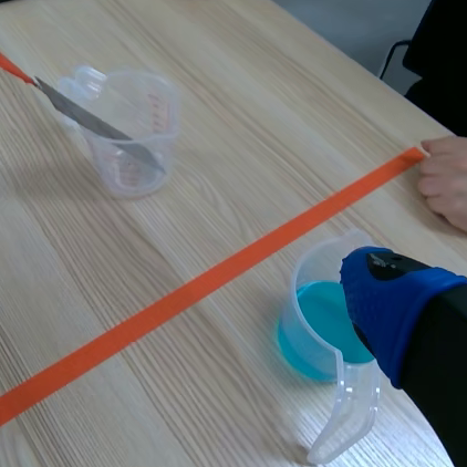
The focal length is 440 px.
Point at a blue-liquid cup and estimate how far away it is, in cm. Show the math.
Location: (321, 346)
Edges: (322, 242), (335, 457)
Size in the image = √((335 - 322)² + (457 - 242)²) = 215 px
Real size ≈ 14.8 cm
Distance = focal length × real size / size in the image = 440 × 14.8 / 215 = 30.3 cm
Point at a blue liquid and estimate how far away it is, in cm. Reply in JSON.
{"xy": [321, 298], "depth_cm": 36.4}
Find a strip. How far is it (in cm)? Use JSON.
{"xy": [144, 322], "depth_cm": 36.4}
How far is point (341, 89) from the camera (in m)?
0.558
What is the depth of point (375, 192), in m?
0.468
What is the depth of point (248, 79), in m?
0.553
